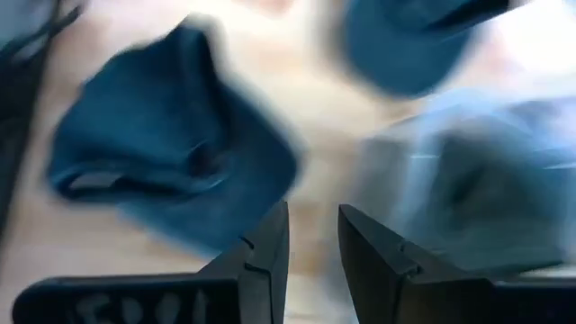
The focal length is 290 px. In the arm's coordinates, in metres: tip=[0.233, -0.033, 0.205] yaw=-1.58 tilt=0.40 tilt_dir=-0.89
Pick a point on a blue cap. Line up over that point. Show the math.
Blue cap: pixel (166, 154)
Spot straight below the gripper: (240, 166)
Error right in the image ~ -0.070 m
Error up in the image ~ 0.013 m
Image right, in the arm's axes = (cos(yaw), sin(yaw)) = (cos(-1.58), sin(-1.58)) = (-0.009, -1.000)
Image up, in the arm's axes = (-sin(yaw), cos(yaw)) = (1.000, -0.009)
Move = error right * image right + error up * image up = -0.070 * (-0.009, -1.000) + 0.013 * (1.000, -0.009) = (0.014, 0.070) m
Target = tip + move = (0.233, -0.033) + (0.014, 0.070) = (0.247, 0.037) m
Length of the move = sqrt(0.014**2 + 0.070**2) = 0.071 m
Lined up to begin with (within 0.02 m)? 0.071 >= 0.02, so no
